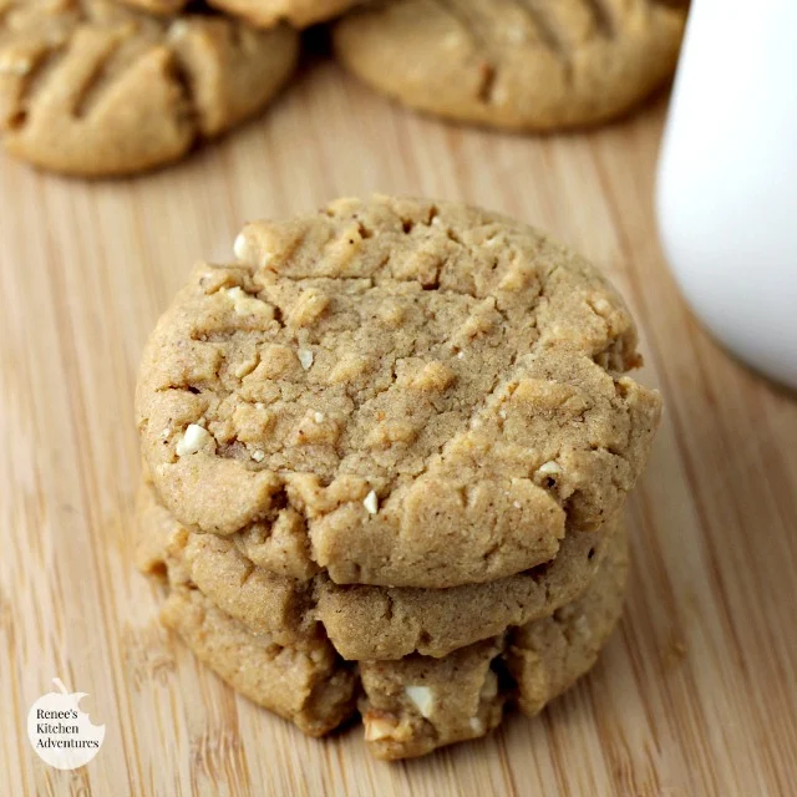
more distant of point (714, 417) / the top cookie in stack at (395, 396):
Point (714, 417)
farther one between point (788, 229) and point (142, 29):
Point (142, 29)
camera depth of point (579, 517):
22.1 cm
